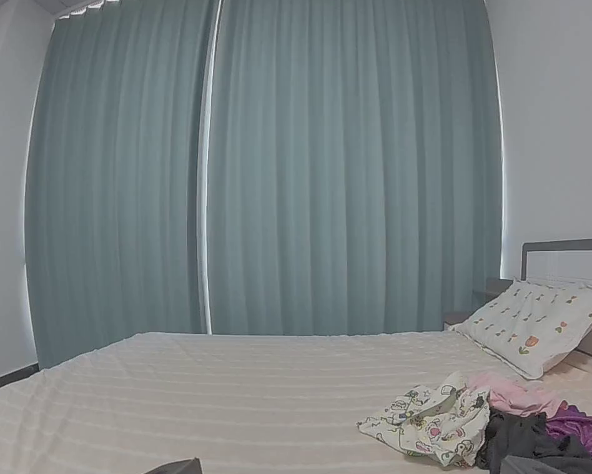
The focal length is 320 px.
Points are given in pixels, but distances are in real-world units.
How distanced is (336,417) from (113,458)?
1.604 feet

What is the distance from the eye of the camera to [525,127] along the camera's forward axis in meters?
1.45

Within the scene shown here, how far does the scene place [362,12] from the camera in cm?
194.3

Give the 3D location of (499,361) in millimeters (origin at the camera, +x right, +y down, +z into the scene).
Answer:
(715, 420, 939)

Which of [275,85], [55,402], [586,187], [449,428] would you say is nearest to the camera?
[449,428]

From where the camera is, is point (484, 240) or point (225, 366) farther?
point (484, 240)

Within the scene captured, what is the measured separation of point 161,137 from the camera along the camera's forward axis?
2.06m

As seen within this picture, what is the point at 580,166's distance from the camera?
100.7 cm

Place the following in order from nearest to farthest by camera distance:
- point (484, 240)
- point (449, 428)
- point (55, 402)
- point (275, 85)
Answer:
1. point (449, 428)
2. point (55, 402)
3. point (484, 240)
4. point (275, 85)

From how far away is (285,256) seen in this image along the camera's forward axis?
1903mm

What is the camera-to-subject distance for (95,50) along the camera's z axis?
7.280 feet

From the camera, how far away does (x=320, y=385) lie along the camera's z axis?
2.881 feet

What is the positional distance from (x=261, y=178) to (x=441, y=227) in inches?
42.77

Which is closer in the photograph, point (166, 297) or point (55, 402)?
point (55, 402)

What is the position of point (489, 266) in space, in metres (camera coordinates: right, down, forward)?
(1.160, 0.146, 1.743)

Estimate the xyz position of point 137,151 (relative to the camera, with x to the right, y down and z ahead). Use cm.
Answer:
(-104.0, -58.4, 208.7)

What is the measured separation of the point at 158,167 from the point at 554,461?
229.7 centimetres

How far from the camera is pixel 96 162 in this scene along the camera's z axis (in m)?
2.14

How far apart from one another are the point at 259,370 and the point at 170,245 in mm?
1243

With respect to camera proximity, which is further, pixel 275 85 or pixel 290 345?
pixel 275 85

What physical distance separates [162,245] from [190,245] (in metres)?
0.20

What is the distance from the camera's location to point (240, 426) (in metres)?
0.64

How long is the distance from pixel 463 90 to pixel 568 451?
2023 millimetres
